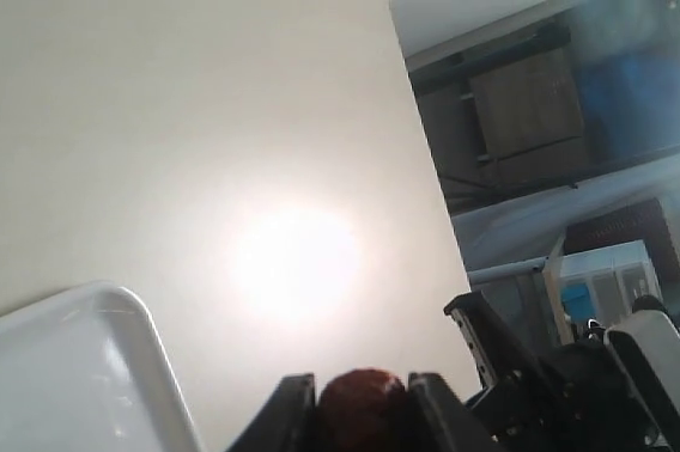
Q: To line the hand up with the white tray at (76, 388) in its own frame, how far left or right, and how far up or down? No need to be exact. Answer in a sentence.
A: To line the gripper up with the white tray at (76, 388) in its own frame, it should move 14 cm to the left and 9 cm down.
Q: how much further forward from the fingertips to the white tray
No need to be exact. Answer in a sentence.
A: The forward distance from the fingertips along the tool axis to the white tray is 15 cm.
